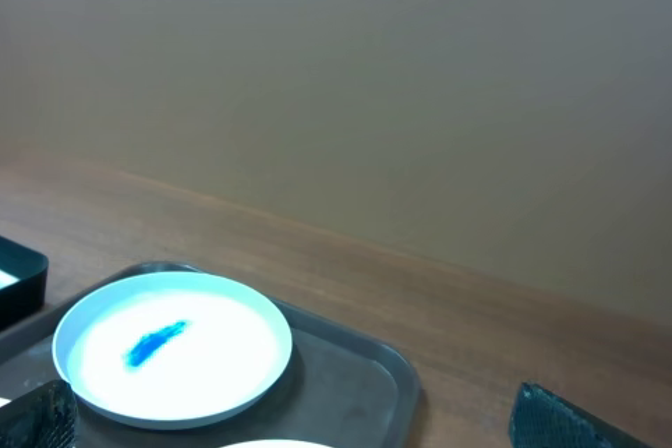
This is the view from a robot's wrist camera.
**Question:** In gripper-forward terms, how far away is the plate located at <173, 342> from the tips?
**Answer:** Looks like 238 mm.

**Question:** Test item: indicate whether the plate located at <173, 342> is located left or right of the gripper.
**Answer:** I'd say left.

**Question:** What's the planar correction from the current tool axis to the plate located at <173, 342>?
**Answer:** You'd move 104 mm left and 168 mm down.

